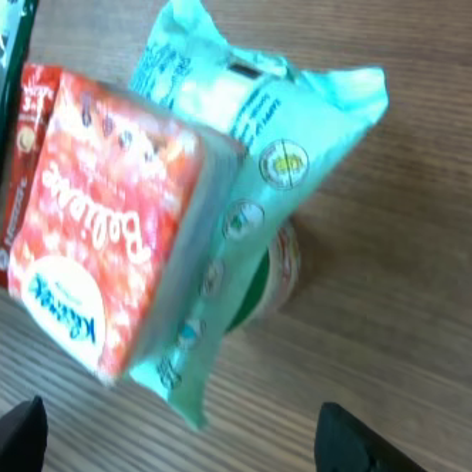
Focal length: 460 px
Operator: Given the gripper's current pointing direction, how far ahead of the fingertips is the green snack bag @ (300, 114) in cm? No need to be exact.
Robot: Approx. 5 centimetres.
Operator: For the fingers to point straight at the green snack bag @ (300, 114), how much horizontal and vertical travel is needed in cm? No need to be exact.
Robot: Roughly 3 centimetres right and 5 centimetres up.
